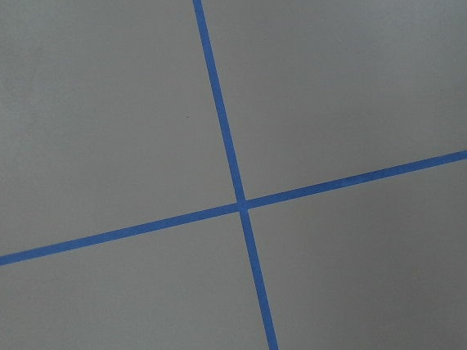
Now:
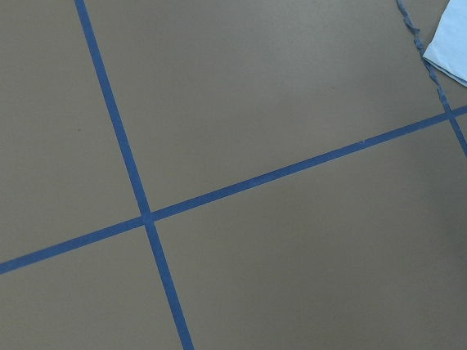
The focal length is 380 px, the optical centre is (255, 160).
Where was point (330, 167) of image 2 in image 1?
[427, 174]
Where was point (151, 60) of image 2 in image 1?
[257, 50]
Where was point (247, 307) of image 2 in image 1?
[326, 301]
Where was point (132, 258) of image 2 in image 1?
[226, 240]
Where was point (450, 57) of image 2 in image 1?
out of view
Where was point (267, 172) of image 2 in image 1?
[361, 173]
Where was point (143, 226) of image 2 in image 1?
[237, 213]
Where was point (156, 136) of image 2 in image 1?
[256, 128]
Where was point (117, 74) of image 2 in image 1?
[224, 64]
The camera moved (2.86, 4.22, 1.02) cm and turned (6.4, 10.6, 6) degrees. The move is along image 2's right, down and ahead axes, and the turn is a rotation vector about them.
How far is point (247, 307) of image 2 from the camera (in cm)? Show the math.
Match in image 1: (326, 301)
Lens distortion: small
Without the rotation = (326, 301) rotated by (-6.4, -10.6, -6) degrees = (274, 343)
Disparity in y = 343 - 307 = 36 px
Pixels from centre = 343 - 160 = 183 px
Depth = (focal length · move down - pixels from centre · move ahead) / disparity = (380 · 4.22 - 183 · 1.02) / 36 = (1603.6 - 186.66) / 36 = 1416.94 / 36 = 39.4 cm
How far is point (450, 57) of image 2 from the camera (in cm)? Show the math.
Match in image 1: out of view, so can't triangulate
Estimated depth ≈ 51.8 cm
